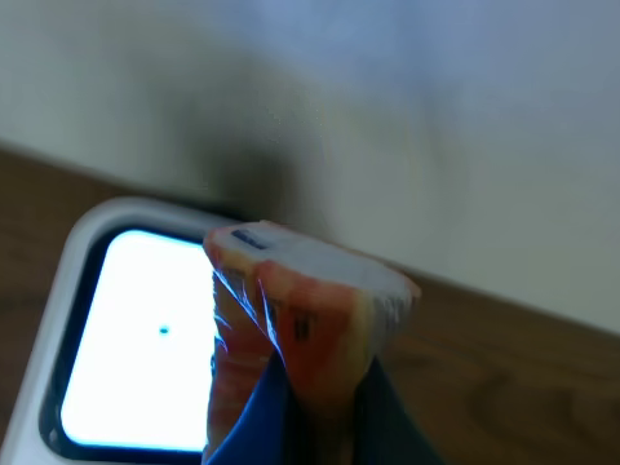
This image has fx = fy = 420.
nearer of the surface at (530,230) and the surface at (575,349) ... The surface at (530,230)
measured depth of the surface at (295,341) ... 8 cm
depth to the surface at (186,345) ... 17 cm
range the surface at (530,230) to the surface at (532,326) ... 14 cm
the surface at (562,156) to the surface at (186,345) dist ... 20 cm
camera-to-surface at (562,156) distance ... 21 cm
